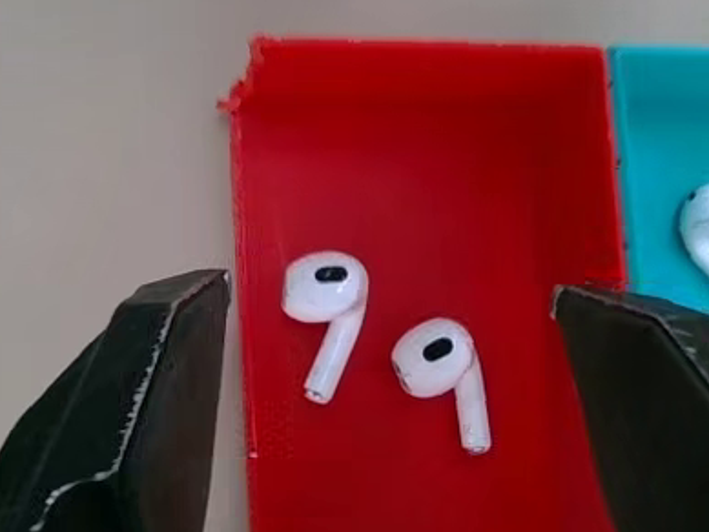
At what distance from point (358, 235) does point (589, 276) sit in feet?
0.170

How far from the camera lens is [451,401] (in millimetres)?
167

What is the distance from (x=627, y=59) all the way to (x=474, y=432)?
8.8 centimetres

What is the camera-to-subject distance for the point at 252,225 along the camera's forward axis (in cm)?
16.1

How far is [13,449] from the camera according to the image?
2.47 inches

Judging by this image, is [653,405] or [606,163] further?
[606,163]

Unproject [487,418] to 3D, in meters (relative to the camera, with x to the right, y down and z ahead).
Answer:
(0.031, 0.035, 0.168)

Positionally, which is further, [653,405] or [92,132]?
[92,132]

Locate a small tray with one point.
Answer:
(407,146)

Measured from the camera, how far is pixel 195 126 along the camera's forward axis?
160 mm

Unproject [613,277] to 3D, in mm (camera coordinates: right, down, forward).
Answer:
(54, 2, 152)

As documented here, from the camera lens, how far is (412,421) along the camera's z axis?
0.165 meters

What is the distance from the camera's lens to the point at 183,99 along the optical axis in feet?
0.525

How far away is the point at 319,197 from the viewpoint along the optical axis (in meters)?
0.165

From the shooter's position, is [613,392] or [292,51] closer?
[613,392]

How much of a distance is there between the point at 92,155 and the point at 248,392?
0.061 meters

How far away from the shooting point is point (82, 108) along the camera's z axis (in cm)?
15.5

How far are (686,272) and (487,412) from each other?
2.58 inches
